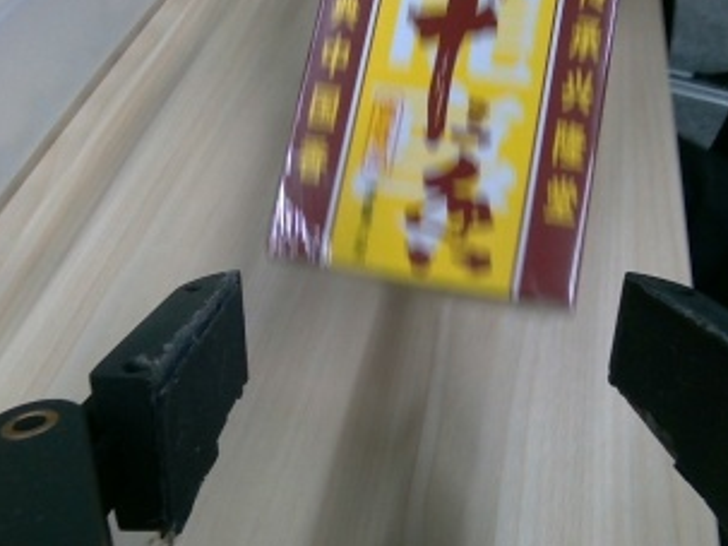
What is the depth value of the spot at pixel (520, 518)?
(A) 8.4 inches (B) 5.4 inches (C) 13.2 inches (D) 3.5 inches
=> (B) 5.4 inches
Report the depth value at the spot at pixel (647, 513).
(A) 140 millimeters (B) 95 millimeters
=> (A) 140 millimeters
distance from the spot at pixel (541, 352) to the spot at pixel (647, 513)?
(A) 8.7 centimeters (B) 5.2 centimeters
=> (B) 5.2 centimeters
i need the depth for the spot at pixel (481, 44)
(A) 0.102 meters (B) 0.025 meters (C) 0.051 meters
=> (A) 0.102 meters
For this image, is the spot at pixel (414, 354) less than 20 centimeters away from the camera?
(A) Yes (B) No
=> (A) Yes
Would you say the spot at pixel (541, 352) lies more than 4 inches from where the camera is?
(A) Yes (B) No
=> (A) Yes
